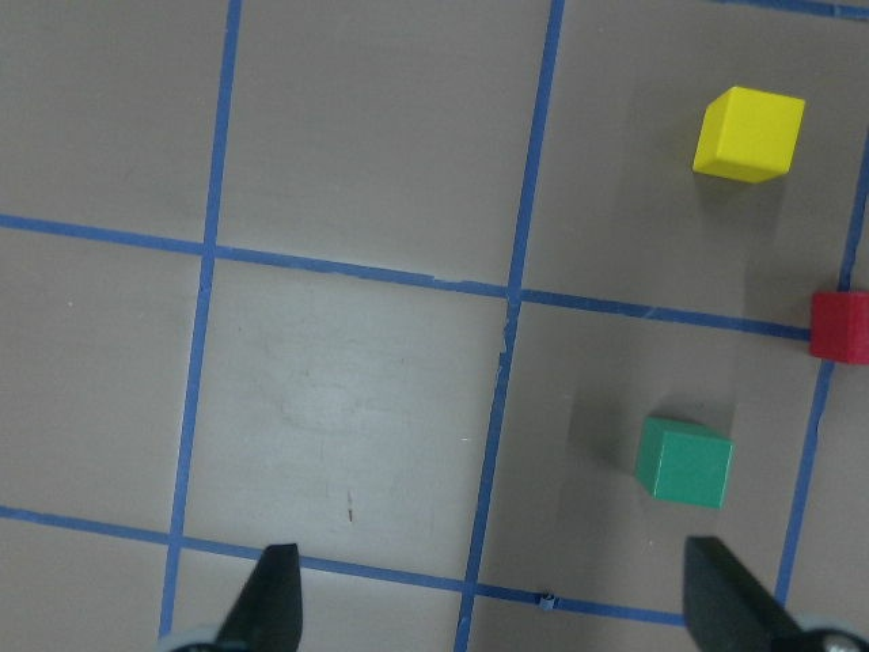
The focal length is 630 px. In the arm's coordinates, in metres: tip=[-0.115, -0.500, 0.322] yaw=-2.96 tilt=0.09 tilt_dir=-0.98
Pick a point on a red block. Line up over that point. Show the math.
Red block: at (839, 313)
Where the gripper would land: (473, 389)
Offset right in the image ≈ 0.256 m
Offset up in the image ≈ 0.054 m
Image right, in the arm's axes = (cos(yaw), sin(yaw)) = (cos(-2.96), sin(-2.96)) = (-0.984, -0.181)
Image up, in the arm's axes = (-sin(yaw), cos(yaw)) = (0.181, -0.984)
Move = offset right · image right + offset up · image up = 0.256 · (-0.984, -0.181) + 0.054 · (0.181, -0.984) = (-0.242, -0.099) m
Goal = tip + move = (-0.115, -0.500) + (-0.242, -0.099) = (-0.357, -0.599) m
Distance to move = √((-0.242)² + (-0.099)²) = 0.261 m
Lined up already (within 0.02 m)? 0.261 ≥ 0.02, so no
